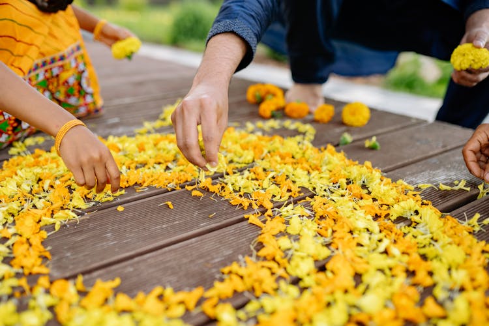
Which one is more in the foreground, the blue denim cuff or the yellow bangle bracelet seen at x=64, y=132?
the yellow bangle bracelet
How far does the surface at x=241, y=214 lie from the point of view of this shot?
107.3cm
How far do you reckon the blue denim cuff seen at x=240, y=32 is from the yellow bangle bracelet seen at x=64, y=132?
40.5cm
